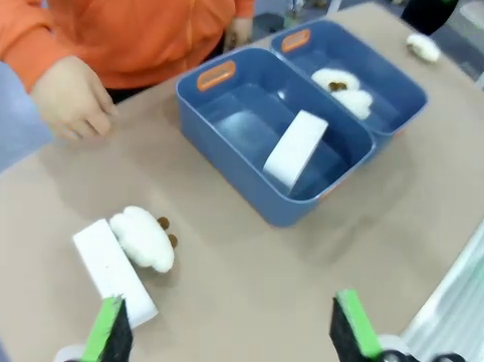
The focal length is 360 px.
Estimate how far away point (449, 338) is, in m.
0.63
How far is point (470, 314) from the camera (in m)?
0.66
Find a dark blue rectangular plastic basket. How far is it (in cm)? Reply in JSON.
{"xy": [239, 100], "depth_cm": 64.1}
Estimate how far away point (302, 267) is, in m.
0.51
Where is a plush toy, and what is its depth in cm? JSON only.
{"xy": [142, 236], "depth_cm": 45.6}
